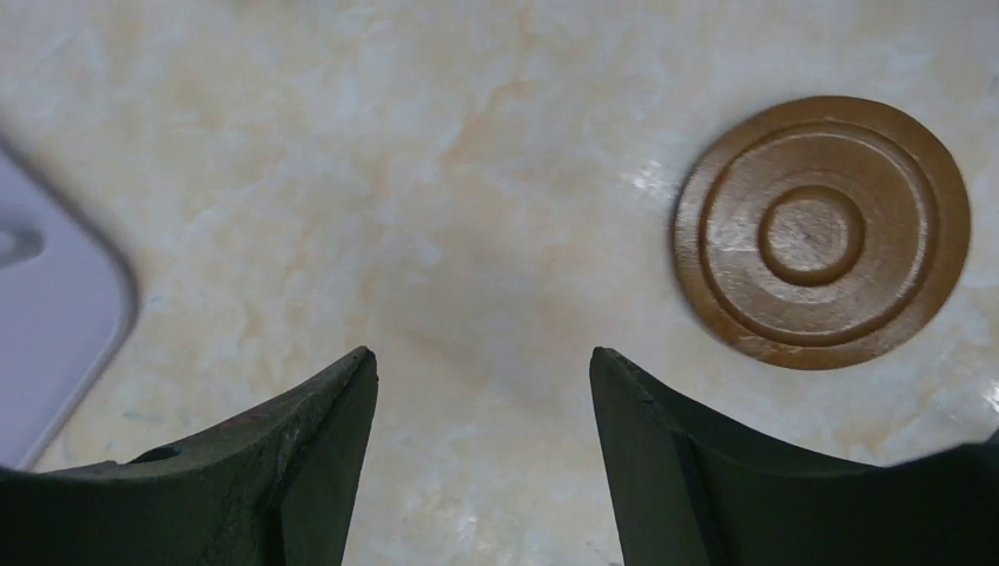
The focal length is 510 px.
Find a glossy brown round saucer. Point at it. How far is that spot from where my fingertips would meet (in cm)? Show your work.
Where the fingertips would meet: pixel (486, 356), depth: about 14.9 cm
Glossy brown round saucer: pixel (824, 224), depth: about 20.5 cm
Forward = object depth - fingertip depth = 20.5 - 14.9 = 5.6 cm
Right of the fingertips: about 13.6 cm
Down from the fingertips: about -4.5 cm
Distance = sqrt(forward^2 + right^2 + down^2) = sqrt(5.6^2 + 13.6^2 + (-4.5)^2) = 15.4 cm
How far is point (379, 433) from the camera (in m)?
0.25
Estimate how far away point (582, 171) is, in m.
0.23
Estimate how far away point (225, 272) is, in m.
0.26
